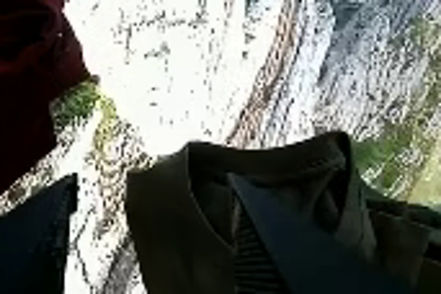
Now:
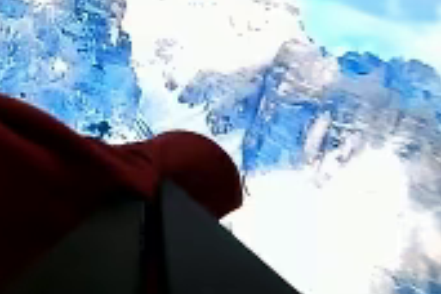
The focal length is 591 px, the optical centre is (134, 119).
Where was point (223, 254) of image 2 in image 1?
on the gripper
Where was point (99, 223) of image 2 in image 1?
on the gripper
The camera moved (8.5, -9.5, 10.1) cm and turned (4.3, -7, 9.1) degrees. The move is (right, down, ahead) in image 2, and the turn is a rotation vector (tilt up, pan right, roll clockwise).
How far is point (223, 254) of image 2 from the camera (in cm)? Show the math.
Match in image 1: it moves with the camera, so can't triangulate
Estimated depth ≈ 11.6 cm
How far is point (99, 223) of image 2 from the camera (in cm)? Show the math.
Match in image 1: it moves with the camera, so can't triangulate
Estimated depth ≈ 12.9 cm
